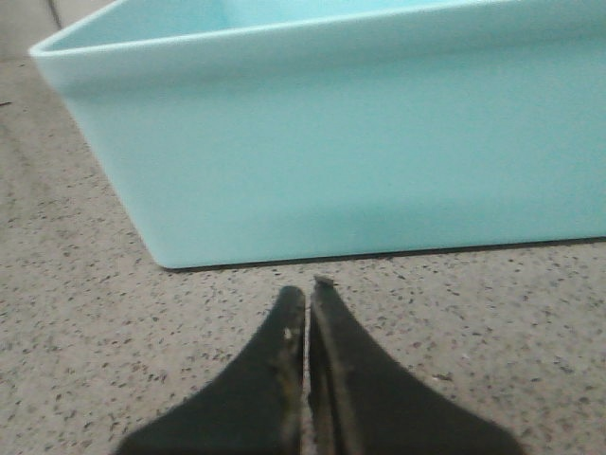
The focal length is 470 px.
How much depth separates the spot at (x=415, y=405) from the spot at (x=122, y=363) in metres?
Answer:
0.114 m
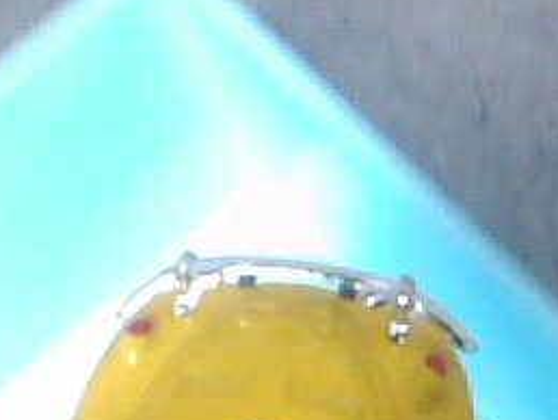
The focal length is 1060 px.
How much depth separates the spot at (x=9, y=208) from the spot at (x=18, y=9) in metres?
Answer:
0.105 m
